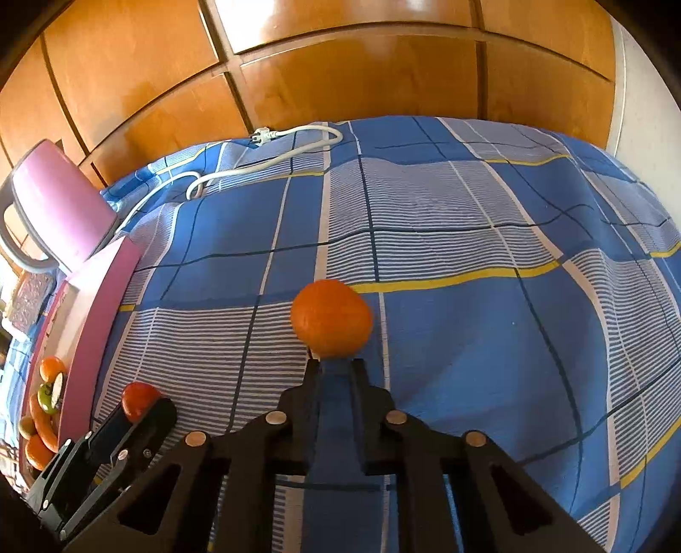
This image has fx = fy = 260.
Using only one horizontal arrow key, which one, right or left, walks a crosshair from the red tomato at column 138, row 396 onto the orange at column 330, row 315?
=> Right
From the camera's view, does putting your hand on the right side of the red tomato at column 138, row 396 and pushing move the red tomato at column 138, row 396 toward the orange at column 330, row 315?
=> No
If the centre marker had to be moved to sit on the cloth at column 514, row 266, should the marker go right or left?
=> Right
